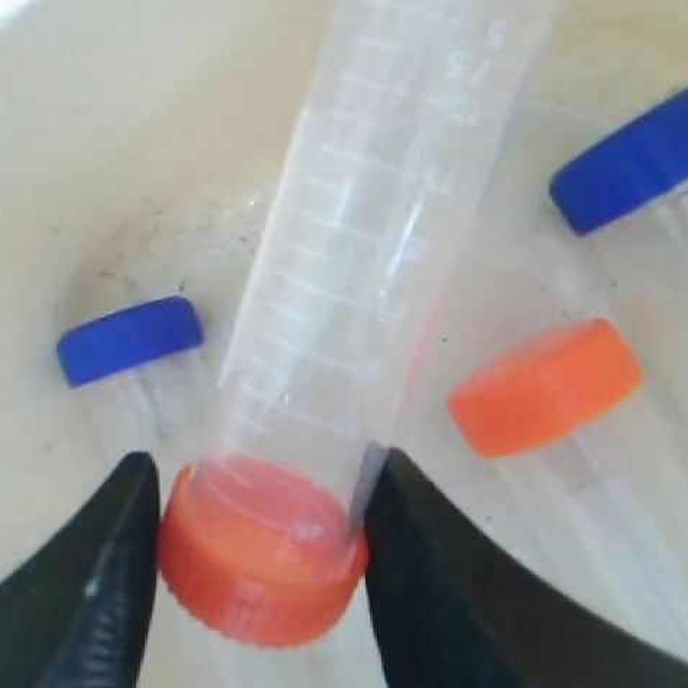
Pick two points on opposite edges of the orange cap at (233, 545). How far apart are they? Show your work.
Physical span ≈ 3.1 cm
Endpoints: (162, 523), (357, 583)
Apparent span = sqrt((357 - 162)^2 + (583 - 523)^2) = 204 px
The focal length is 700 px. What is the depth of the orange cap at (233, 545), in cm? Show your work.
Distance = focal length * physical span / apparent span = 700 * 3.1 / 204 = 10.6 cm
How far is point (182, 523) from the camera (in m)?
0.107
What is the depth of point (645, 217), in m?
0.139
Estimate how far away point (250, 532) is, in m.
0.104
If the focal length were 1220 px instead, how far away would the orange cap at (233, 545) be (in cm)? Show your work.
Distance = focal length * physical span / apparent span = 1220 * 3.1 / 204 = 18.5 cm
